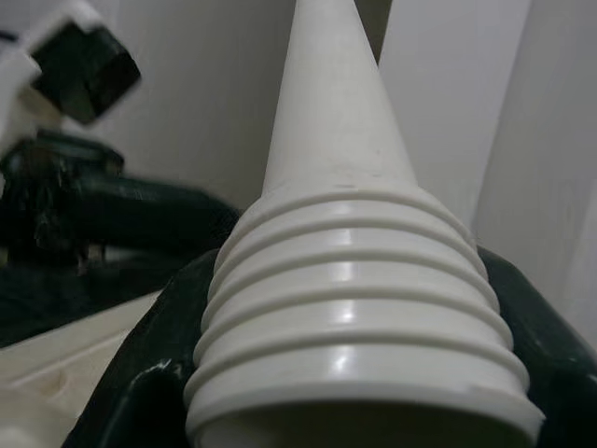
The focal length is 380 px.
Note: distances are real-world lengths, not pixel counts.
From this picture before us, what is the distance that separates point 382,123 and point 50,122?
131 mm

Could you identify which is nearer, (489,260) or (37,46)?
(489,260)

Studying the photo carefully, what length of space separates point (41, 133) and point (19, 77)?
0.022m

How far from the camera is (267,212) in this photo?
0.060 m

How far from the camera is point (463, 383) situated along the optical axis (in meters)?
0.049

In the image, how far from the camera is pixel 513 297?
0.212ft

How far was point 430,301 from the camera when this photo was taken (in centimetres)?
5.3

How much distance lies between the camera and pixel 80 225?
107 mm

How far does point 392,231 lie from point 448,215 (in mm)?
13

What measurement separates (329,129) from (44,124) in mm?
124

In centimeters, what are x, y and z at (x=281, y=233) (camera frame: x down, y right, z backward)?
(0.2, -0.3, -5.6)

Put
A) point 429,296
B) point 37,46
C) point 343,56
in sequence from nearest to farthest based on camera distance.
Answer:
point 429,296
point 343,56
point 37,46

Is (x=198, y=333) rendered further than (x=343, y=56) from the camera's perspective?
No

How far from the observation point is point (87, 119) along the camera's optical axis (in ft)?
0.517

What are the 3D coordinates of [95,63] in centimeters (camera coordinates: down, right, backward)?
(-5.9, -7.8, -14.4)

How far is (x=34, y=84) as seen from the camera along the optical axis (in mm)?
138

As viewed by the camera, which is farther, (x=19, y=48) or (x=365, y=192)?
(x=19, y=48)

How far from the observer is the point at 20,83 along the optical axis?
5.37 inches

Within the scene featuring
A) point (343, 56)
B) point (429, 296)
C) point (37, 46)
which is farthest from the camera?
point (37, 46)

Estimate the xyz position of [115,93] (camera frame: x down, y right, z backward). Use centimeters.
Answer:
(-5.3, -7.7, -15.9)

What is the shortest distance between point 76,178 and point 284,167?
0.075m

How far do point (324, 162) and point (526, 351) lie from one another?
0.045 m

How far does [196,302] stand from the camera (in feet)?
0.215
